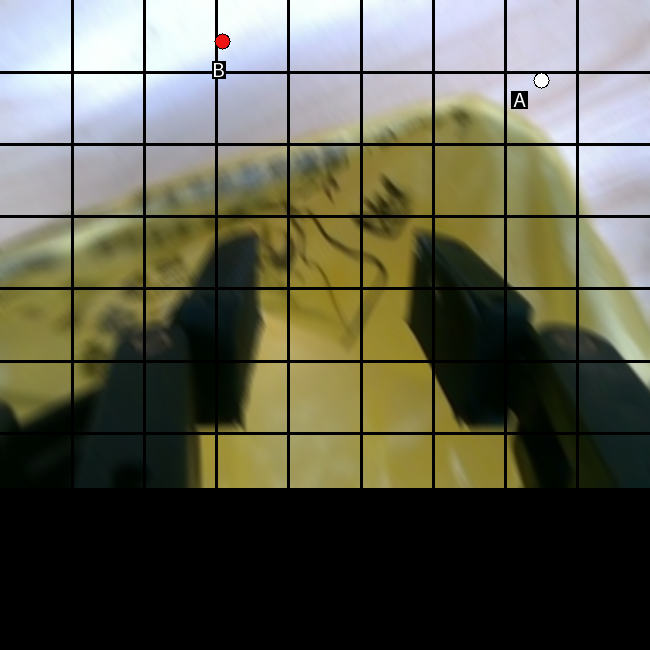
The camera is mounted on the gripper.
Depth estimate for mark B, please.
214 mm.
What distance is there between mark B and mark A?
161 mm.
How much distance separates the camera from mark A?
231 mm.
